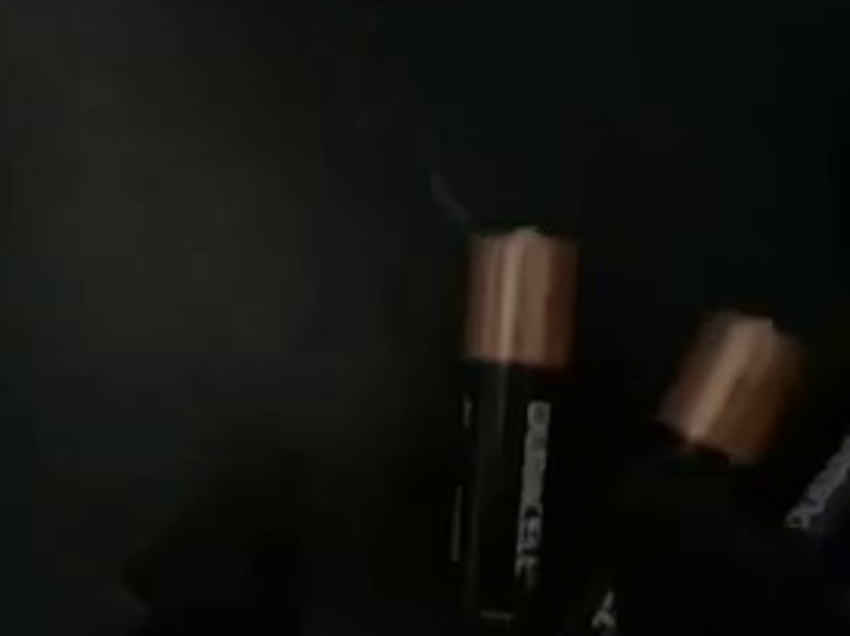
How far from the camera would you say the copper-capped battery at pixel [522, 259] is? Use m. 0.131 meters.
What's the minimum gripper opening that fits around the copper-capped battery at pixel [522, 259]? Use m. 0.013 meters.
